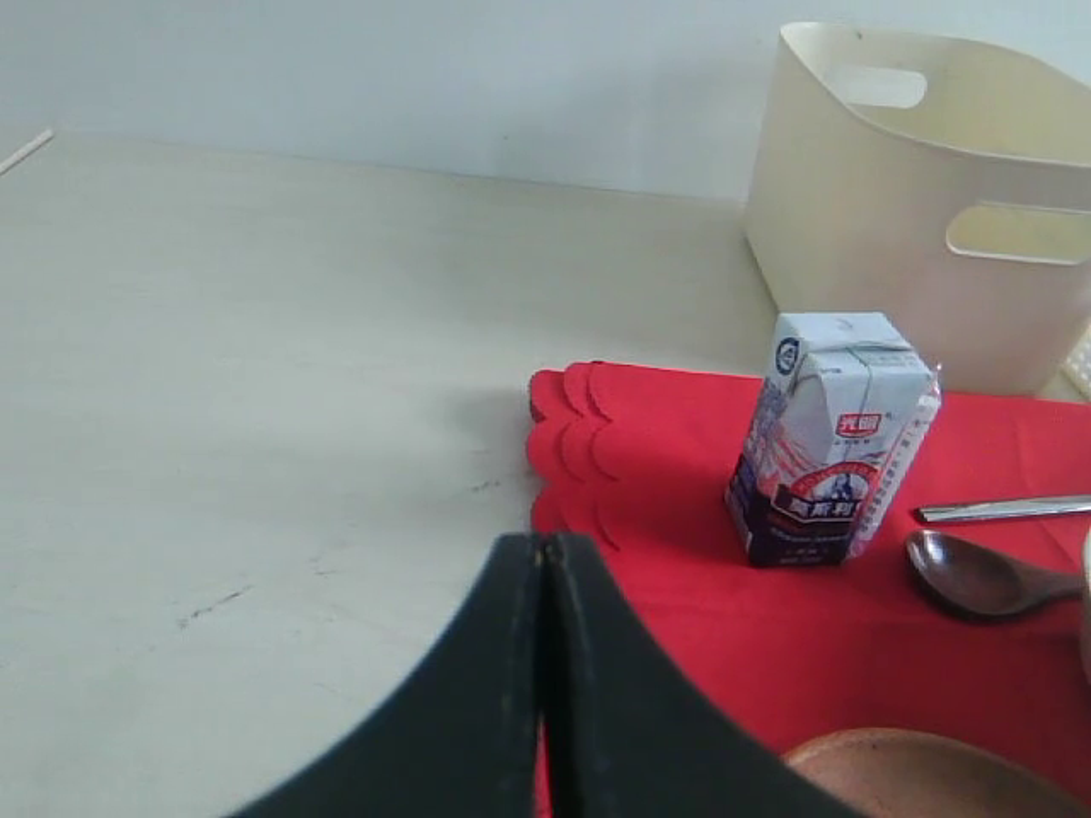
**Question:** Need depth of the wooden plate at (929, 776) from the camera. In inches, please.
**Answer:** Estimated at 10.9in.

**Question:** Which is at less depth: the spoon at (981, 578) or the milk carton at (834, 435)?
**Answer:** The milk carton is closest.

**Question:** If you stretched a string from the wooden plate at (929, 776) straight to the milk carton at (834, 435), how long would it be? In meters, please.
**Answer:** My estimate is 0.114m.

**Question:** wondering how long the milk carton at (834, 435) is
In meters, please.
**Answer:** Looks like 0.107m.

